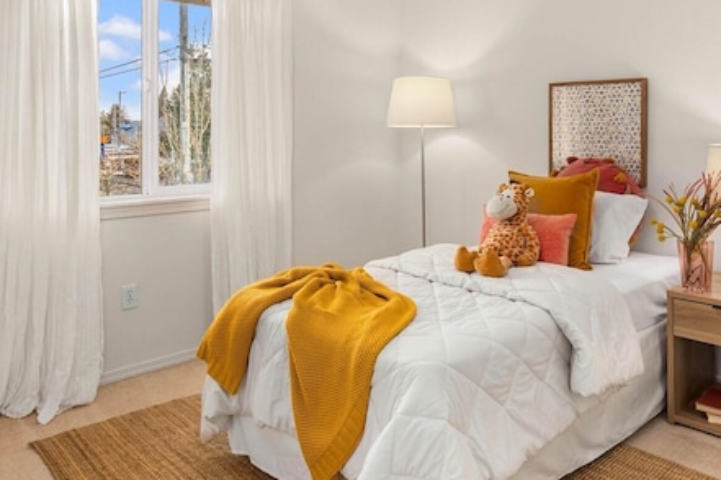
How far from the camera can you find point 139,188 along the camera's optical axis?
3695mm

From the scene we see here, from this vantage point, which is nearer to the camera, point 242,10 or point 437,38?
point 242,10

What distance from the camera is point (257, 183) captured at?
12.7 feet

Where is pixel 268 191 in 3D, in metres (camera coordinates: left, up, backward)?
(0.54, 0.29, -3.92)

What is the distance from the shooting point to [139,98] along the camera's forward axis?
3623 millimetres

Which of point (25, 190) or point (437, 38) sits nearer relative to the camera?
point (25, 190)

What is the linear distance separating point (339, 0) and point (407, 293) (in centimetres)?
250

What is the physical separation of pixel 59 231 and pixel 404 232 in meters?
2.37

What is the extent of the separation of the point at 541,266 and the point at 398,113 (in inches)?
64.9

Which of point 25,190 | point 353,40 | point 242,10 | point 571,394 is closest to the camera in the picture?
point 571,394

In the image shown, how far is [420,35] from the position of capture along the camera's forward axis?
4531mm

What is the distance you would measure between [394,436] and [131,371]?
222 cm

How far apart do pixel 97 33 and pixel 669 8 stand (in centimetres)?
284

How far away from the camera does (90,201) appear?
3260mm

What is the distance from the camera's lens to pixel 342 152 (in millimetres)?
4418

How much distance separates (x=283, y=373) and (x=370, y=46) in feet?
9.37

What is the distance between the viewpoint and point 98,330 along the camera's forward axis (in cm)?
336

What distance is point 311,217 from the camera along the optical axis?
4.28 m

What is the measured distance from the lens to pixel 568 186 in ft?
10.1

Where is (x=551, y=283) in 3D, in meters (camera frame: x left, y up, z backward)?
(-0.73, -0.17, -2.50)

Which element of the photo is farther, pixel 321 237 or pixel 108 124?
pixel 321 237

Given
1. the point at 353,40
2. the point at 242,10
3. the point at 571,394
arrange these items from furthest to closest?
the point at 353,40, the point at 242,10, the point at 571,394

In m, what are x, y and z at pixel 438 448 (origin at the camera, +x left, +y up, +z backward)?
(-0.21, -0.56, -1.79)
